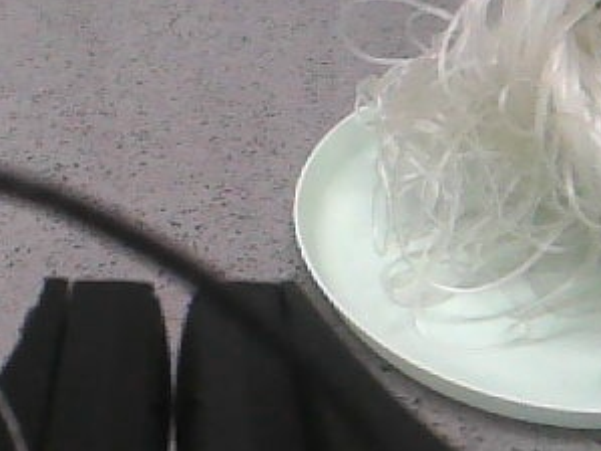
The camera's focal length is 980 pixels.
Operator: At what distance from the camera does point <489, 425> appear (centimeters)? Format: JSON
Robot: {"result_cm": 33}
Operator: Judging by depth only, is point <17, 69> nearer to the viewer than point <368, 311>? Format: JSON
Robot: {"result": false}
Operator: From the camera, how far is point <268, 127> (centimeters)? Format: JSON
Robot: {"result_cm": 46}
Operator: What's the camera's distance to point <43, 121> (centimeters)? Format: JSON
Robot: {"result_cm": 47}
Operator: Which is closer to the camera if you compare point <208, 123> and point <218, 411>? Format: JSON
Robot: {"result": "point <218, 411>"}
